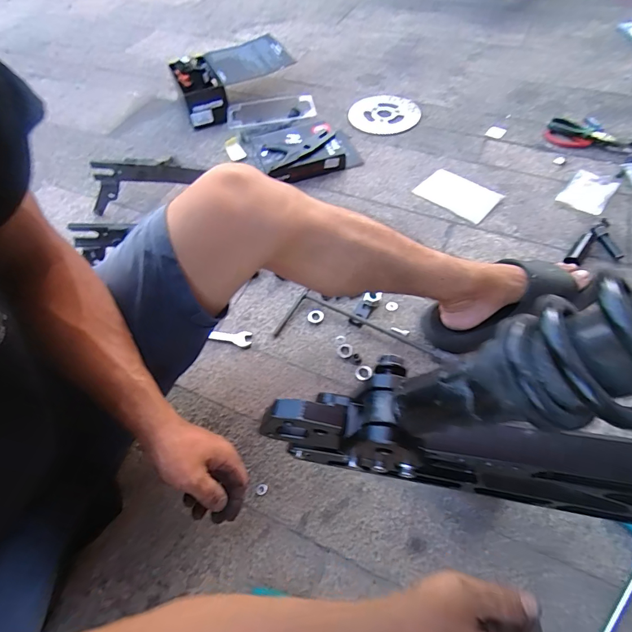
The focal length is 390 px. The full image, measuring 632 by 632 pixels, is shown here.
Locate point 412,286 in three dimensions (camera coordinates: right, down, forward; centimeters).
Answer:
(13.1, -3.9, 52.4)

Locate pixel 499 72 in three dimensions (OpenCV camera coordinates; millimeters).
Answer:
(484, -644, 1021)

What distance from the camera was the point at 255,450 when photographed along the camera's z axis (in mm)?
524

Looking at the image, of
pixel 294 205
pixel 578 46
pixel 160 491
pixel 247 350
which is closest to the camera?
pixel 294 205

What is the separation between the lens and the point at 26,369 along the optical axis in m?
0.314

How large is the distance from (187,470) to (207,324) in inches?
5.92

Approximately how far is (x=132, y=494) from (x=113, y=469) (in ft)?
0.446

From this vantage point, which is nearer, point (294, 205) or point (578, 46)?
point (294, 205)

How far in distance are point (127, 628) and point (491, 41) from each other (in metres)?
1.449

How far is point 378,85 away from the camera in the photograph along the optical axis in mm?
1009

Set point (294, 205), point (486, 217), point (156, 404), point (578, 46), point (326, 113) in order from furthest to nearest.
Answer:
point (578, 46), point (326, 113), point (486, 217), point (294, 205), point (156, 404)

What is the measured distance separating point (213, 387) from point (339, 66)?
3.199 ft

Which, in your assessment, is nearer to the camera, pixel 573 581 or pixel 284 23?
pixel 573 581

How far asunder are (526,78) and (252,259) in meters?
1.009

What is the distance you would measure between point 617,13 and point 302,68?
0.963 metres

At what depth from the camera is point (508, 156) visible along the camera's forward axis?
2.736 ft

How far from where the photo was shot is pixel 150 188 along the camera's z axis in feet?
2.650

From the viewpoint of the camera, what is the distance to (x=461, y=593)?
0.290 metres

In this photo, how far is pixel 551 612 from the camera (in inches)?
16.10

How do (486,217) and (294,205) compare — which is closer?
(294,205)

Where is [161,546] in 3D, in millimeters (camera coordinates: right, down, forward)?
(-187, 280, 469)

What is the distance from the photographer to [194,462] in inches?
14.90

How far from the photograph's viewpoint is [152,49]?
1212mm
